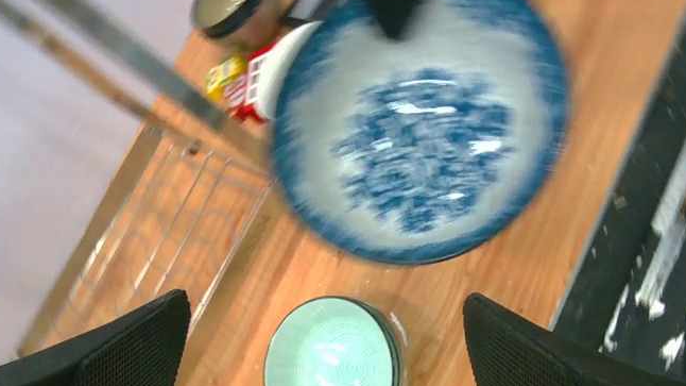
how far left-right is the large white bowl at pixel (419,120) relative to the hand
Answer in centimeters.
4.3 centimeters right.

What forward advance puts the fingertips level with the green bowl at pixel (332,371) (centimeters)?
Approx. 7.6 centimeters.

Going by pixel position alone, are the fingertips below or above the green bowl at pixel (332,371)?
Above.

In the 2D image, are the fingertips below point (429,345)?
No.

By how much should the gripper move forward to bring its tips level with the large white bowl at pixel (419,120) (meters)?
Approx. 0.103 meters.

